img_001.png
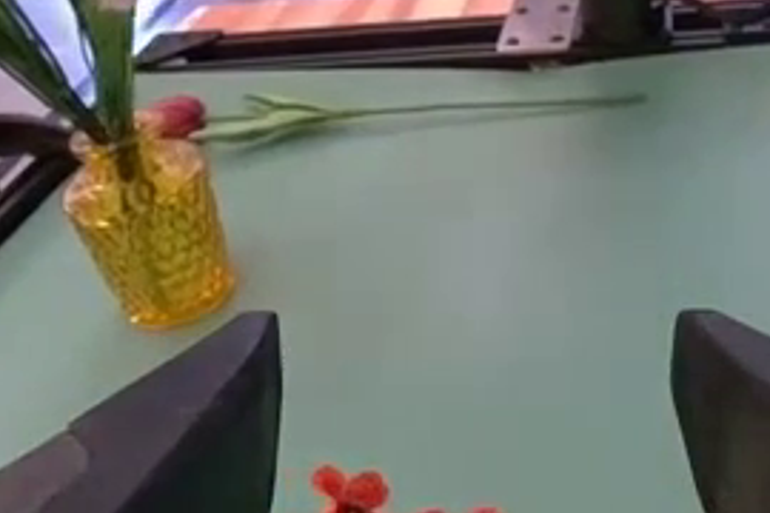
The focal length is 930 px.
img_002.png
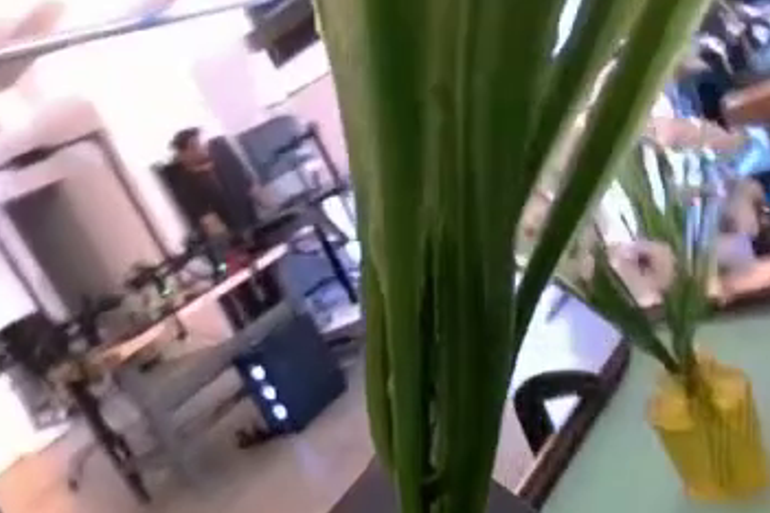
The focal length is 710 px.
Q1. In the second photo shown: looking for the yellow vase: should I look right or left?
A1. right

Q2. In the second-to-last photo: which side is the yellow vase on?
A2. left

